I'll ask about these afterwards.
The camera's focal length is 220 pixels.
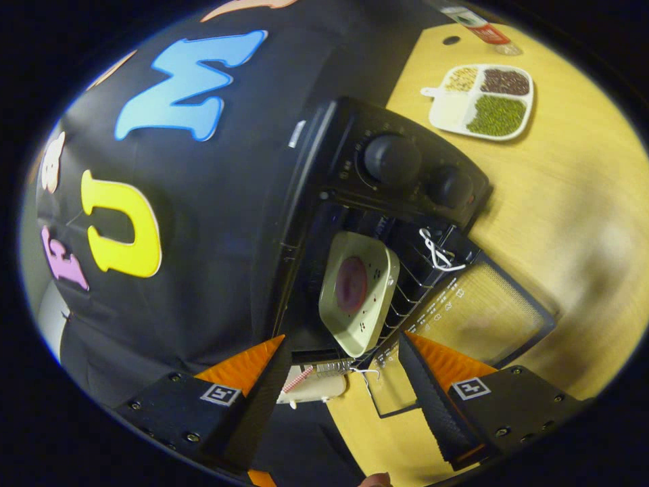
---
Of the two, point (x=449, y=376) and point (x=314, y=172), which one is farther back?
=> point (x=314, y=172)
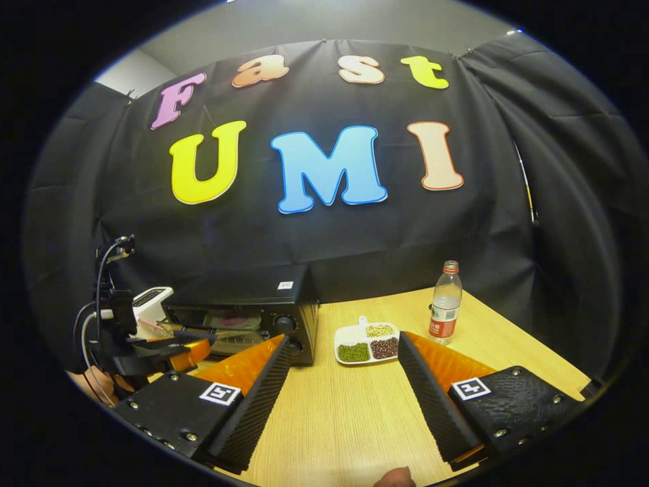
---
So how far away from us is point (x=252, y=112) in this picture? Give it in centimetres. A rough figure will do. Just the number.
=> 65
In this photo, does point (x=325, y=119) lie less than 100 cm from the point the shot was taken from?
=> Yes.
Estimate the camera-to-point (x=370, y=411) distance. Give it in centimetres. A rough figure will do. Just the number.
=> 25
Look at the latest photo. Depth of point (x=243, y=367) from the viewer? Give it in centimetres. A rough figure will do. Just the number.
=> 9
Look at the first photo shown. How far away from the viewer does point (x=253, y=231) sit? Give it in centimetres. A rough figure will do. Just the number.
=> 58
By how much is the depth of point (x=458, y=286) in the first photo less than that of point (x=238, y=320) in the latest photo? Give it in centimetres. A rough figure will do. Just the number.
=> 18
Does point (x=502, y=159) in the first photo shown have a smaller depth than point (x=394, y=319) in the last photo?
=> Yes.
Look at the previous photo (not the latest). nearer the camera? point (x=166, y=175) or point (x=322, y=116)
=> point (x=322, y=116)
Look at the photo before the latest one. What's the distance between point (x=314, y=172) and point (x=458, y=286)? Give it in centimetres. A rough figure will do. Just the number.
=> 18
